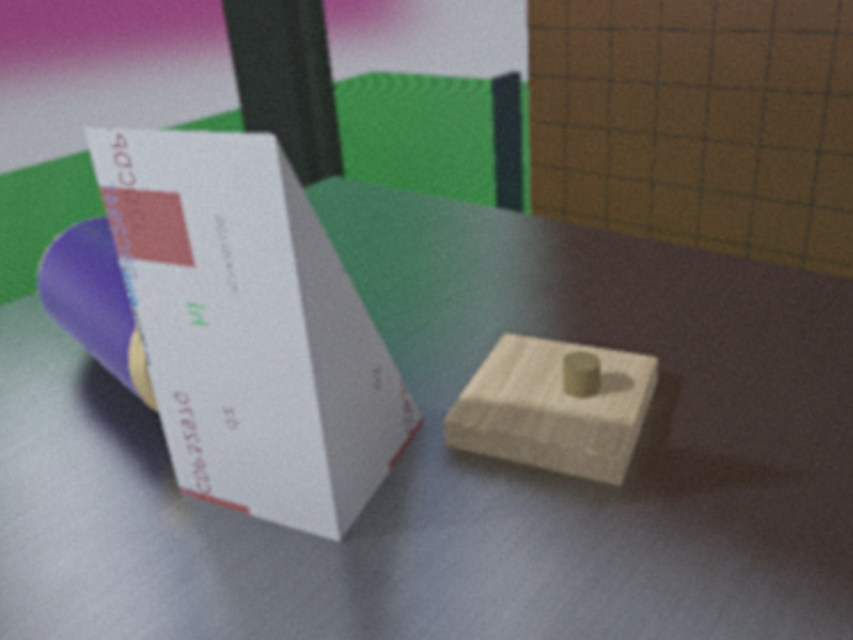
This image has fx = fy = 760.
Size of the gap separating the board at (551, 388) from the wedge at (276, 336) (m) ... 0.014 metres
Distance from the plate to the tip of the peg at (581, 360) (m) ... 0.013 metres
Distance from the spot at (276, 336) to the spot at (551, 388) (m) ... 0.130 metres
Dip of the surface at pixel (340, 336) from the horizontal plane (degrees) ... 90 deg
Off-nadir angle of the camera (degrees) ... 62 deg
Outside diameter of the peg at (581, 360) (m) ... 0.015 metres
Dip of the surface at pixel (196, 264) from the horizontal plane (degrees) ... 90 deg
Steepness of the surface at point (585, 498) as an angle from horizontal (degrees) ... 0 deg
